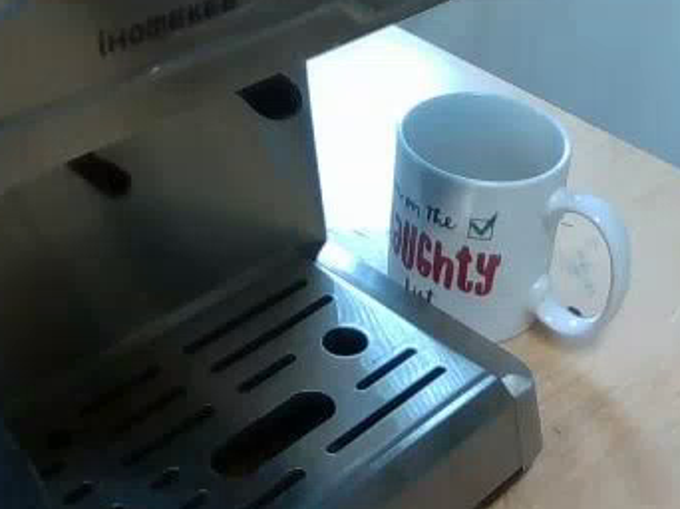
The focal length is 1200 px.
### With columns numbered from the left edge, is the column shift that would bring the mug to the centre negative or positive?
negative

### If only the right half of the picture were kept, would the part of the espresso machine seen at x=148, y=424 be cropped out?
yes

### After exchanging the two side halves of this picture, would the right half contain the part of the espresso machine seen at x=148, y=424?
yes

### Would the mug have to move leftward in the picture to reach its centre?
yes

